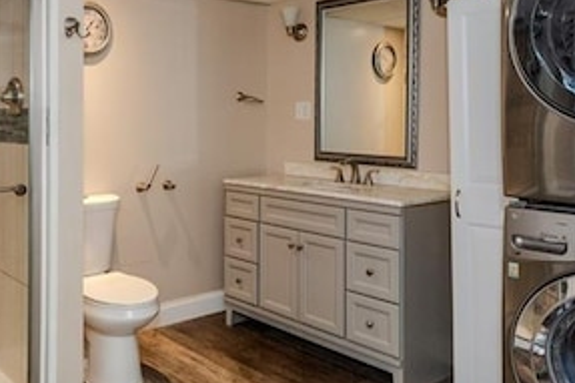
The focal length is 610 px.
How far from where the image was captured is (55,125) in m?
2.24

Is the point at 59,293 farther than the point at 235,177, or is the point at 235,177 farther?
the point at 235,177

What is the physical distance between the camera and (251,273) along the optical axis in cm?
357

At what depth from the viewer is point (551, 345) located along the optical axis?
205cm

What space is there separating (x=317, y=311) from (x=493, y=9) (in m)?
1.67

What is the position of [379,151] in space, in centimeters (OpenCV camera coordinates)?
(49, -24, 351)

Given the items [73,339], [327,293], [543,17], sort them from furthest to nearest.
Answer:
[327,293] > [73,339] > [543,17]

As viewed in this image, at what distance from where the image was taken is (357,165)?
3612mm

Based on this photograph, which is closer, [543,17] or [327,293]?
[543,17]

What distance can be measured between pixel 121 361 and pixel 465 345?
1.49 metres

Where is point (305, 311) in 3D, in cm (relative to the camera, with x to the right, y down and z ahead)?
(7, 61, 330)

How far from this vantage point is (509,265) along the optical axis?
6.91 ft

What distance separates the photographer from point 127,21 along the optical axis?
3317 mm

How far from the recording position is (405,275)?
2.90 meters

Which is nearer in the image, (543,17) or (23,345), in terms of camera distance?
(543,17)

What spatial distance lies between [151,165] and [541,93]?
7.25 ft

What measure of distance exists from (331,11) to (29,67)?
2005mm

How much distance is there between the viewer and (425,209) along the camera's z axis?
118 inches

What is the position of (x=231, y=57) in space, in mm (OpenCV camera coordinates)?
(-378, -882, 3895)

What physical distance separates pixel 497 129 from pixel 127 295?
5.66 feet

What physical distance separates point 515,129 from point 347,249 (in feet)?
3.90

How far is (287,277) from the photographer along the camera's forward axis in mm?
3367

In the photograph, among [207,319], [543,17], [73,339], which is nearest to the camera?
[543,17]
